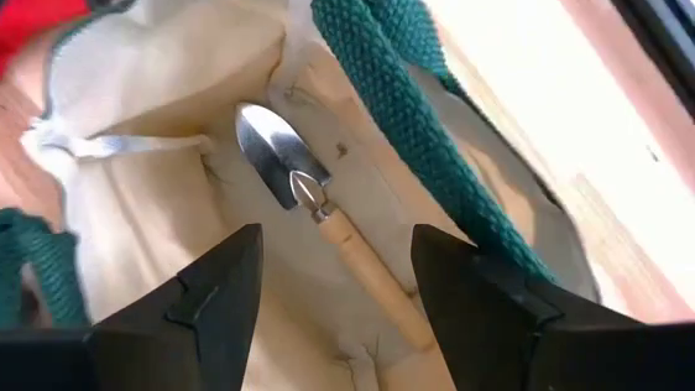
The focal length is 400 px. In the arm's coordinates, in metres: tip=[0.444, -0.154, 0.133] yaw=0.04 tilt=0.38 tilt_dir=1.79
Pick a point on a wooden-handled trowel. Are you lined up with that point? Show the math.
Wooden-handled trowel: at (294, 175)
Spot straight below the gripper: (339, 205)
Error right in the picture ~ -0.025 m
Error up in the picture ~ 0.018 m
Picture right, in the arm's axes = (cos(yaw), sin(yaw)) = (cos(0.04), sin(0.04)) = (0.999, 0.040)
Picture up, in the arm's axes = (-sin(yaw), cos(yaw)) = (-0.040, 0.999)
Move = error right * picture right + error up * picture up = -0.025 * (0.999, 0.040) + 0.018 * (-0.040, 0.999) = (-0.026, 0.017) m
New position = tip + move = (0.444, -0.154) + (-0.026, 0.017) = (0.418, -0.137) m
Distance to move = sqrt((-0.026)**2 + 0.017**2) = 0.031 m
Lined up (within 0.02 m)? 0.031 >= 0.02, so no
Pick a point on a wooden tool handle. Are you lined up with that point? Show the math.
Wooden tool handle: at (339, 232)
Spot straight below the gripper: (339, 205)
Error right in the picture ~ -0.001 m
Error up in the picture ~ -0.015 m
Picture right, in the arm's axes = (cos(yaw), sin(yaw)) = (cos(0.04), sin(0.04)) = (0.999, 0.040)
Picture up, in the arm's axes = (-sin(yaw), cos(yaw)) = (-0.040, 0.999)
Move = error right * picture right + error up * picture up = -0.001 * (0.999, 0.040) + (-0.015) * (-0.040, 0.999) = (0.000, -0.015) m
New position = tip + move = (0.444, -0.154) + (0.000, -0.015) = (0.444, -0.169) m
Distance to move = sqrt(0.000**2 + (-0.015)**2) = 0.015 m
Lined up (within 0.02 m)? 0.015 < 0.02, so yes
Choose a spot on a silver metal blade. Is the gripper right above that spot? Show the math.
Silver metal blade: at (272, 146)
Spot straight below the gripper: (339, 205)
Error right in the picture ~ -0.038 m
Error up in the picture ~ 0.034 m
Picture right, in the arm's axes = (cos(yaw), sin(yaw)) = (cos(0.04), sin(0.04)) = (0.999, 0.040)
Picture up, in the arm's axes = (-sin(yaw), cos(yaw)) = (-0.040, 0.999)
Move = error right * picture right + error up * picture up = -0.038 * (0.999, 0.040) + 0.034 * (-0.040, 0.999) = (-0.039, 0.032) m
New position = tip + move = (0.444, -0.154) + (-0.039, 0.032) = (0.405, -0.122) m
Distance to move = sqrt((-0.039)**2 + 0.032**2) = 0.050 m
Lined up (within 0.02 m)? 0.050 >= 0.02, so no
